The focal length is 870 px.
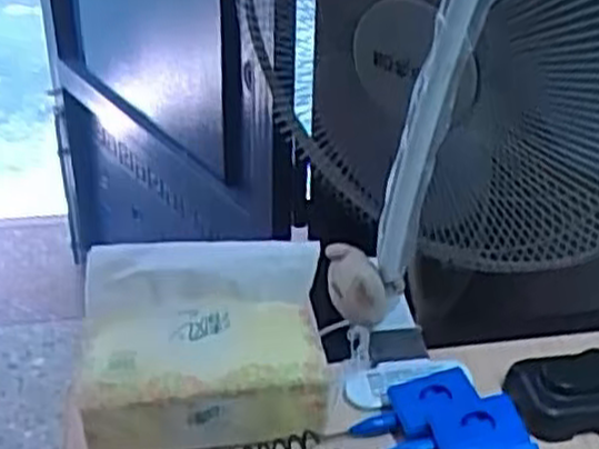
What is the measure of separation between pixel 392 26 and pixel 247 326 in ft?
1.283

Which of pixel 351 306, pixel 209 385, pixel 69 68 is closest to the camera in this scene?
pixel 209 385

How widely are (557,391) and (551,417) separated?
1.5 cm

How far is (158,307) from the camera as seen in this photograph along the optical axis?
441 mm

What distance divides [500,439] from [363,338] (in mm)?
118

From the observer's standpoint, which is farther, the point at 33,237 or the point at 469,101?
the point at 33,237

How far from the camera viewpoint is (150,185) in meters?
1.439

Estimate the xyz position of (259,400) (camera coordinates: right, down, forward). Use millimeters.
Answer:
(-19, 86, 430)

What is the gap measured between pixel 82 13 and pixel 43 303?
1.972 ft

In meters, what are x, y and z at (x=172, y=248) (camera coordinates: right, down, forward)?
(-0.063, 0.012, 0.445)

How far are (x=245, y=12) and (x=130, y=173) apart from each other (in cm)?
67.9

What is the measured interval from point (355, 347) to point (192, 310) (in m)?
0.117

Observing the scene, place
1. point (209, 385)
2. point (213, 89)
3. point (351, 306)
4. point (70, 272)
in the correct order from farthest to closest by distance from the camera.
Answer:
1. point (70, 272)
2. point (213, 89)
3. point (351, 306)
4. point (209, 385)

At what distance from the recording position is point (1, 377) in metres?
1.472

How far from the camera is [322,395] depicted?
1.431 feet

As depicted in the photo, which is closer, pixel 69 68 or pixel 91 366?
pixel 91 366

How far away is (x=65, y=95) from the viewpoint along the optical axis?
57.01 inches

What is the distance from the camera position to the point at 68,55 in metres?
1.372

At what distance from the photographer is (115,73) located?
135.7 cm

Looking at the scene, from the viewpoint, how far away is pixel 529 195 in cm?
79.7

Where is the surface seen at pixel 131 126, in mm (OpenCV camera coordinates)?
(-243, -143, 1303)

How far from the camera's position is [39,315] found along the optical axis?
160.6 cm

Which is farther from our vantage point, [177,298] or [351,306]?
[351,306]
